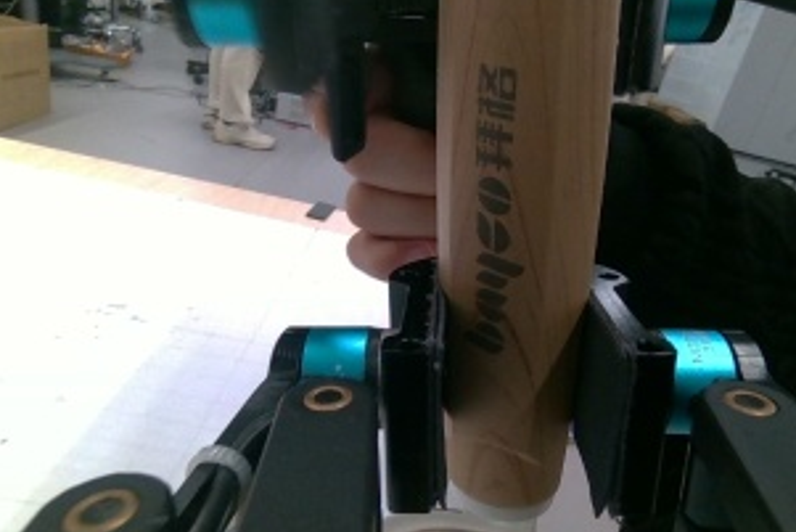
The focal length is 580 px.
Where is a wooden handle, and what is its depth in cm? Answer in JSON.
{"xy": [527, 11], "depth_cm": 7.5}
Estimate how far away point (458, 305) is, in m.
0.090
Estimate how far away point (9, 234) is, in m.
0.409
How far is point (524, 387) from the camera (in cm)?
9.0
